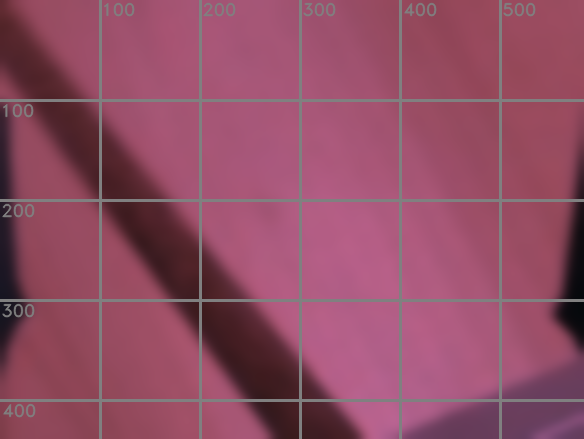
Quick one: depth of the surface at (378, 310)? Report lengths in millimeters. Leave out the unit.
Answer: 239
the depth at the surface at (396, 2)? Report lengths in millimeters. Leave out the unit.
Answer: 267
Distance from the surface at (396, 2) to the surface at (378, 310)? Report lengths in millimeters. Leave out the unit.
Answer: 85
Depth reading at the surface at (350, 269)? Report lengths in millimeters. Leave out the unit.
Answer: 242
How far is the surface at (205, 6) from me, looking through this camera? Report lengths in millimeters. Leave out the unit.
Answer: 258
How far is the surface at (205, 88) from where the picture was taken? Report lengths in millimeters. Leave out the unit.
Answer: 250
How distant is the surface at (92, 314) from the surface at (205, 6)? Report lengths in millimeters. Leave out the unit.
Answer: 87
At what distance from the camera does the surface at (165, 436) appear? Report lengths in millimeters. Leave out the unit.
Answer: 223
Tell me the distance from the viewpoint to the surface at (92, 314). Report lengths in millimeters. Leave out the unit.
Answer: 229
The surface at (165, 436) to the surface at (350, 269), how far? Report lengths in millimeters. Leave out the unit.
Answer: 59
